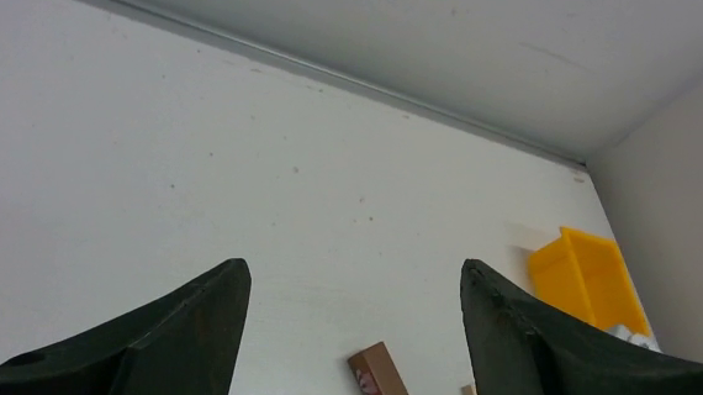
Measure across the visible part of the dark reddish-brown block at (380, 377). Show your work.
Actual size ~ 3.6 cm
Edges: (360, 387), (396, 370)
Size in the image = sqrt((396 - 360)**2 + (387 - 370)**2) = 40 px
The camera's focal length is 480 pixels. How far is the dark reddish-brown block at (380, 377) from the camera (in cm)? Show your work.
Distance from the camera = focal length * actual size / size in the image = 480 * 3.6 / 40 = 43.2 cm
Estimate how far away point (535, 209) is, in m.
0.718
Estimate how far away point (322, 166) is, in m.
0.558
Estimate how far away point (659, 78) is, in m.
0.777
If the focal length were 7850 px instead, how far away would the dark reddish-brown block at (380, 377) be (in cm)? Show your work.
Distance from the camera = focal length * actual size / size in the image = 7850 * 3.6 / 40 = 706.5 cm
